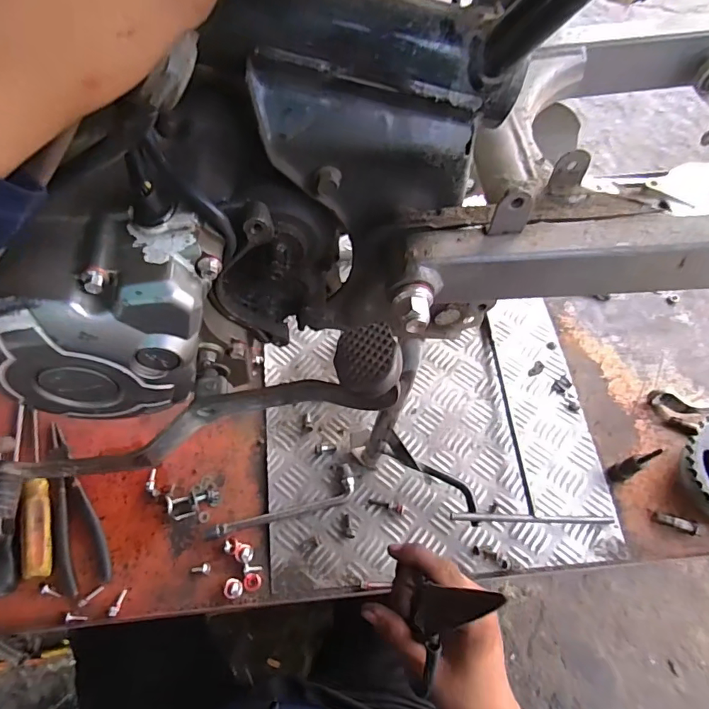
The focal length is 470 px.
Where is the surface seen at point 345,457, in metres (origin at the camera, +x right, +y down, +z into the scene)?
(-0.013, 0.130, 0.566)

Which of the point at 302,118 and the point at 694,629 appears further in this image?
the point at 694,629

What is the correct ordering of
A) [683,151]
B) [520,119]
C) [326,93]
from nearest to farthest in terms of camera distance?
[326,93] < [520,119] < [683,151]

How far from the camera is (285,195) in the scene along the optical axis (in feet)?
1.008

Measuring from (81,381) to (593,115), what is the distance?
182.0 cm

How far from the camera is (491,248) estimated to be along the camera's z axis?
0.276 m

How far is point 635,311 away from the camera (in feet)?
2.266

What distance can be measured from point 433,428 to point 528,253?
1.157ft

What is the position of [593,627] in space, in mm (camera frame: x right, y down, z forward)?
(441, 509, 828)

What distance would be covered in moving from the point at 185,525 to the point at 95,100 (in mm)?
480

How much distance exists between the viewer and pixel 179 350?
26.5cm

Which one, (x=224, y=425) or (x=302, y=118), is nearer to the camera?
(x=302, y=118)

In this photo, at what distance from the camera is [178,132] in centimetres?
27.2

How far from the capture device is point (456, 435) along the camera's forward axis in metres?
0.585

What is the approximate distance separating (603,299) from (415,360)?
1.326 feet

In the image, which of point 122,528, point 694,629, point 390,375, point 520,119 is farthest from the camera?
point 694,629

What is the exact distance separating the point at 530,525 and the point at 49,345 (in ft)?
1.649

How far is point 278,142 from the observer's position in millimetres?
267

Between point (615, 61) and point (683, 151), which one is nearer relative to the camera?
point (615, 61)

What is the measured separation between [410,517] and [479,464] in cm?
11.0

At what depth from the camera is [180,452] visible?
568 mm

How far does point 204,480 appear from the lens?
1.801 feet

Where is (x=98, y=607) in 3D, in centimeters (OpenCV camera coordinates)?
(-27.8, 27.5, 46.9)
